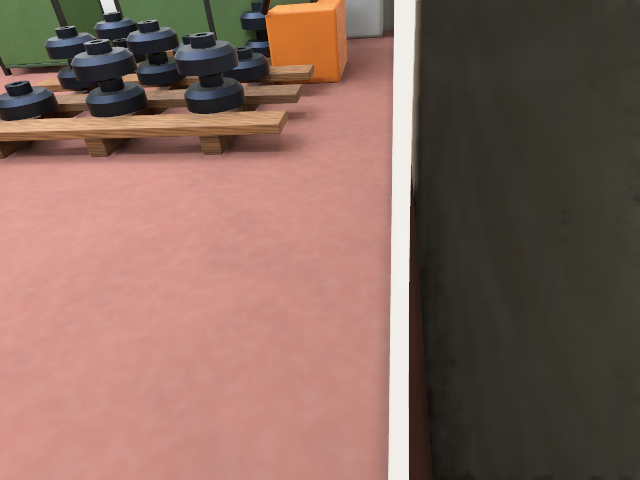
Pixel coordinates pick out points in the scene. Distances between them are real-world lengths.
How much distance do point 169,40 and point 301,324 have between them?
2.18 meters

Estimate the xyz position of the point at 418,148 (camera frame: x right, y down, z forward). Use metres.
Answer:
(0.308, -0.286, 1.358)

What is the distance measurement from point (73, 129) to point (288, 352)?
1.73 m

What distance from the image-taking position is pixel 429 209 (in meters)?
0.94

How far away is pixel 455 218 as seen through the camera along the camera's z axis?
21.84 inches

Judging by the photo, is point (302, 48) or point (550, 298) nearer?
point (550, 298)

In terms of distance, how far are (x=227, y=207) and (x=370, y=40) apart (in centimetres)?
290.2

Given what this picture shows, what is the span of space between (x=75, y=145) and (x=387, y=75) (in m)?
1.97

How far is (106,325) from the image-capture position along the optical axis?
3.906 feet

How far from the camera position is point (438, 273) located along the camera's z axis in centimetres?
74.3

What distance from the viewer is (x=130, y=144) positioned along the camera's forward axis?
2293 millimetres

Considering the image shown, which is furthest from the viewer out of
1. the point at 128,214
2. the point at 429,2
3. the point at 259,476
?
the point at 128,214

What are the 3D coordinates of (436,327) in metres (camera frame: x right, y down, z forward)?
(0.205, 0.154, 0.763)

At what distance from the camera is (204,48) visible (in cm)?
203.4

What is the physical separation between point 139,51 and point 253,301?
2.04m

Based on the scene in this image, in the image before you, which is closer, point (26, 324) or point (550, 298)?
point (550, 298)

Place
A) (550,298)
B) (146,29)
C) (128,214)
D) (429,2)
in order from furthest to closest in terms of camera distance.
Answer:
(146,29) → (128,214) → (429,2) → (550,298)

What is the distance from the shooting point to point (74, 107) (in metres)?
2.50

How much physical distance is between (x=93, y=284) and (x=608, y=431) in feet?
4.70

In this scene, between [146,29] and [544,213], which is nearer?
[544,213]

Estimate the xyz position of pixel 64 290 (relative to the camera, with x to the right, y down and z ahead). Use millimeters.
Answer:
(-783, 155, 1331)

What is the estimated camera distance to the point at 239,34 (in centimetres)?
307.0

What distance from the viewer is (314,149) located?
204.0 centimetres
